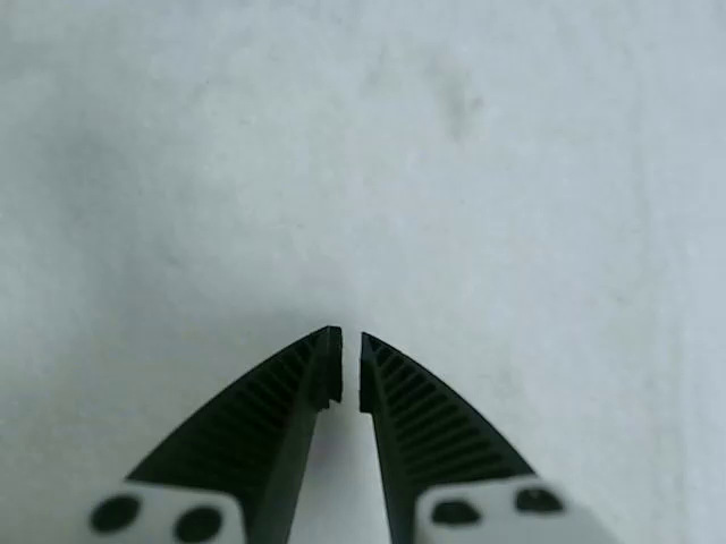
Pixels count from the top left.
What is the direct line distance between the point at column 129, row 67 and the point at column 483, row 477?
A) 373 mm
B) 232 mm
C) 602 mm
D) 144 mm
D)
camera distance: the point at column 310, row 401 less than the point at column 159, row 238?
A) Yes
B) No
A)
What is the depth value of the point at column 407, row 308?
A) 74 mm
B) 138 mm
C) 40 mm
B)
Distance from the point at column 159, row 238 to the point at column 89, row 391?
A) 66 mm
B) 45 mm
C) 31 mm
B)
Is the point at column 483, row 477 or is the point at column 89, row 391 the farther one from the camera?
A) the point at column 89, row 391
B) the point at column 483, row 477
A)
how about the point at column 3, row 466, is it farther than 300 mm from the camera
A) No
B) Yes
A)
